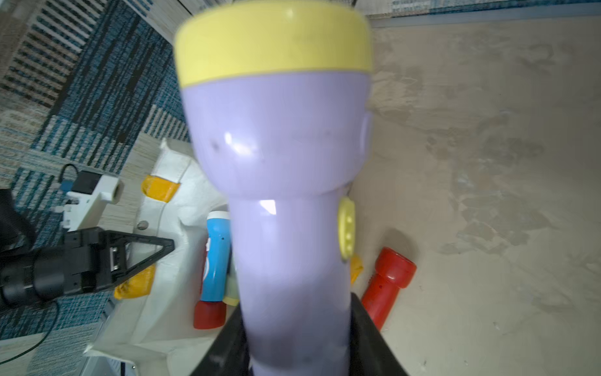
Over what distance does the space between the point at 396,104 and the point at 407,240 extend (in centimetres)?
21.0

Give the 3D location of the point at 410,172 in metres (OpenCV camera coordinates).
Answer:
(0.166, -0.022, 0.333)

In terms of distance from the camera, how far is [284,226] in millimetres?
61

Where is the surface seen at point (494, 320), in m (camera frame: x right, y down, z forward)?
(0.223, 0.142, 0.255)

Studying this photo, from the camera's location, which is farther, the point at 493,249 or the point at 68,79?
the point at 68,79

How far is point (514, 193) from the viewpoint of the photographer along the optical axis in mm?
275

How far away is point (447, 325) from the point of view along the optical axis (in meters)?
0.27

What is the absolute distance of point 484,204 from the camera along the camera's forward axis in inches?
11.23

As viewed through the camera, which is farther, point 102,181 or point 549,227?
point 102,181

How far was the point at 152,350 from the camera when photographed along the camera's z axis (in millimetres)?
224

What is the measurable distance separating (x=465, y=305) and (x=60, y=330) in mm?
815

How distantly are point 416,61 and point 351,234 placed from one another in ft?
1.36

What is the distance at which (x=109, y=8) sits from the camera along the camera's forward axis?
0.42 metres

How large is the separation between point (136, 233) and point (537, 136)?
1.778ft

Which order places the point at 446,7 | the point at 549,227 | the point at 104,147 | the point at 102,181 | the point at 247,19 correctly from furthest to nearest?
the point at 104,147, the point at 446,7, the point at 102,181, the point at 549,227, the point at 247,19

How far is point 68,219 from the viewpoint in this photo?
0.910 feet

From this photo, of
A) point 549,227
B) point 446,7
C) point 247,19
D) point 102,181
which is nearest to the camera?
point 247,19

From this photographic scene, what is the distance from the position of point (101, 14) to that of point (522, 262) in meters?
0.77

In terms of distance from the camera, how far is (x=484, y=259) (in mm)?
272

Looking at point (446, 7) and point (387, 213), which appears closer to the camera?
point (387, 213)

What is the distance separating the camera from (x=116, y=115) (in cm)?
48.0

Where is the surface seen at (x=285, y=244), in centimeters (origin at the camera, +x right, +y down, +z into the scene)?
(-0.4, 1.5, 6.2)

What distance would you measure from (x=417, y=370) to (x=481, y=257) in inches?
5.96
